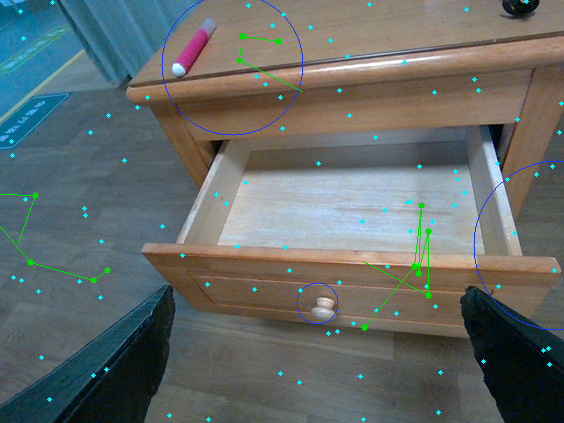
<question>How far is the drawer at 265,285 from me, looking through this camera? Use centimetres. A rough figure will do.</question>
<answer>35 centimetres</answer>
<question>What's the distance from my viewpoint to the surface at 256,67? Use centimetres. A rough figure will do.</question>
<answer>37 centimetres</answer>
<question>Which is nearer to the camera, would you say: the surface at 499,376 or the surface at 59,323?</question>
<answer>the surface at 499,376</answer>
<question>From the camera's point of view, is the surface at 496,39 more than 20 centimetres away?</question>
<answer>yes</answer>
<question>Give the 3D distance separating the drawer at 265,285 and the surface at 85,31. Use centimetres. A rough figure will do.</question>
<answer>166 centimetres</answer>
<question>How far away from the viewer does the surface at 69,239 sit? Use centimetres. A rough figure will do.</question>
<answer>103 centimetres</answer>
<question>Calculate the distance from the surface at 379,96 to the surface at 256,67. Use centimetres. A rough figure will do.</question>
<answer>13 centimetres</answer>
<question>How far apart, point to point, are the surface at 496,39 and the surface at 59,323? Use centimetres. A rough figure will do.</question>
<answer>100 centimetres</answer>
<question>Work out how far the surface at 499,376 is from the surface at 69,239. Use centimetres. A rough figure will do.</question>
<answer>117 centimetres</answer>
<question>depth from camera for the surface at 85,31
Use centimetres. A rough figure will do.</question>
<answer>150 centimetres</answer>
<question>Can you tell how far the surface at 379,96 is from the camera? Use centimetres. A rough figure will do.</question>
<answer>36 centimetres</answer>
